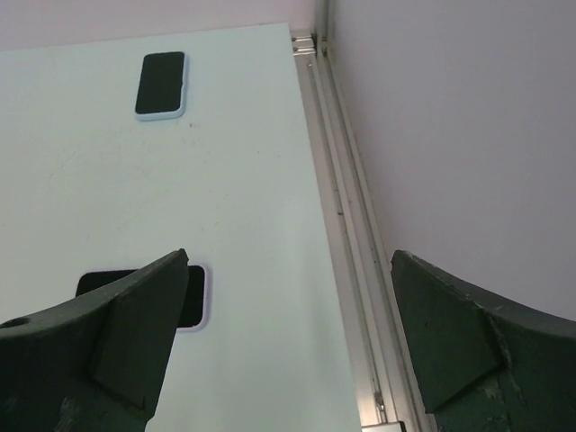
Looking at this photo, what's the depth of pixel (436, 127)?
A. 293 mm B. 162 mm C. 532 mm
A.
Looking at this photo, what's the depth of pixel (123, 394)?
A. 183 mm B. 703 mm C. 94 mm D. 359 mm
C.
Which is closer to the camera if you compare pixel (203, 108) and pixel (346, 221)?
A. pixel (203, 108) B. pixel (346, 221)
B.
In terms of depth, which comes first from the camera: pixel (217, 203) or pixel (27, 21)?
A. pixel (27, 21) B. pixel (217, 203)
B.
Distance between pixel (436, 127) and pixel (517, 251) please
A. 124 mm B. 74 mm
A.
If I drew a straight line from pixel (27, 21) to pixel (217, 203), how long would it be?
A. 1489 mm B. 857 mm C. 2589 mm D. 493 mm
D.
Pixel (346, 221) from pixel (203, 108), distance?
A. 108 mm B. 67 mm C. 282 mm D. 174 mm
C.
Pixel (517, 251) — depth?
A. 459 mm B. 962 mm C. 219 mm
C.
